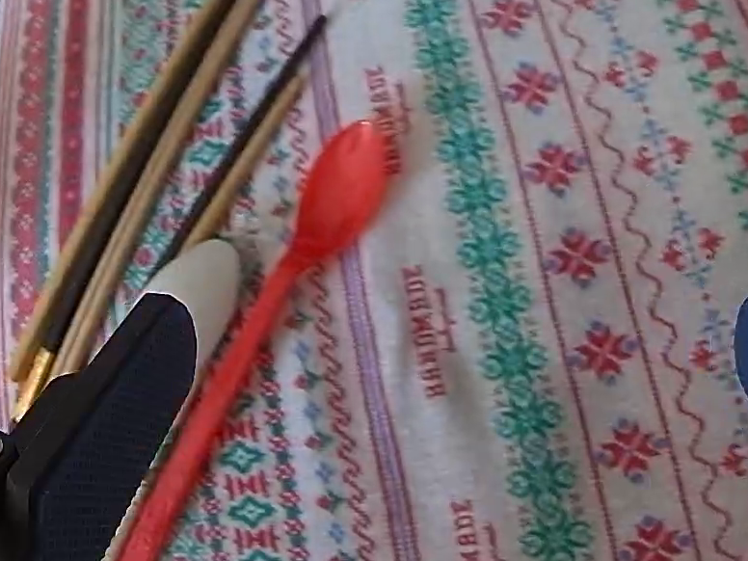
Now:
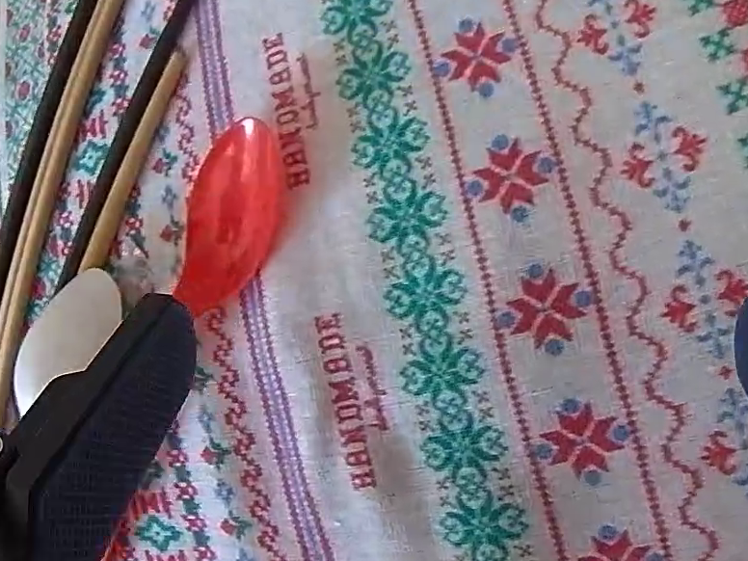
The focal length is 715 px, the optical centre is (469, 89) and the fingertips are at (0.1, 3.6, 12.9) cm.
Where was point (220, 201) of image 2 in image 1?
[327, 185]
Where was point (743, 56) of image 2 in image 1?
[716, 89]
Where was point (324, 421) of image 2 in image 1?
[404, 347]
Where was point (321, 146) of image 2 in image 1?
[412, 146]
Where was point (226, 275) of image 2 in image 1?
[330, 239]
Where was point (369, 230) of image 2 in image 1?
[448, 205]
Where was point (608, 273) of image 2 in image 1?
[622, 232]
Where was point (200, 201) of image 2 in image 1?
[310, 186]
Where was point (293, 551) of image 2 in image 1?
[367, 459]
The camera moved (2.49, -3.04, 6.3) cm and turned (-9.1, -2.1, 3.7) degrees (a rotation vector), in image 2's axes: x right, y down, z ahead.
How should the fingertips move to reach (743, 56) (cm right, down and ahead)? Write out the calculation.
In image 1: (716, 89)
Lens distortion: small
Without the rotation = (716, 89) rotated by (9.1, 2.1, -3.7) degrees = (745, -44)
Disparity in y = -44 − 56 = -100 px
Pixels from centre = -44 − 89 = -133 px
Depth = (focal length × move down − pixels from centre × move ahead) / disparity = (715 × (-3.04) − (-133) × 6.3) / (-100) = (-2173.6 − (-837.9)) / (-100) = -1335.7 / (-100) = 13.4 cm
Right of the camera ≈ 5.4 cm
Down from the camera ≈ -0.6 cm
Offset = (right, down, depth) − fingertips = (5.4, -0.6, 13.4) − (0.1, 3.6, 12.9) = (5.3, -4.2, 0.5) cm
Between the fingers? no
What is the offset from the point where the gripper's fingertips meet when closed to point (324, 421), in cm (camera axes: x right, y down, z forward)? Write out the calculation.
In image 1: (404, 347)
Lens distortion: too large to triangulate
Estimated depth ≈ 14.5 cm
Right of the camera ≈ -3.2 cm
Down from the camera ≈ 7.4 cm
Offset = (right, down, depth) − fingertips = (-3.2, 7.4, 14.5) − (0.1, 3.6, 12.9) = (-3.3, 3.8, 1.6) cm
Between the fingers? no
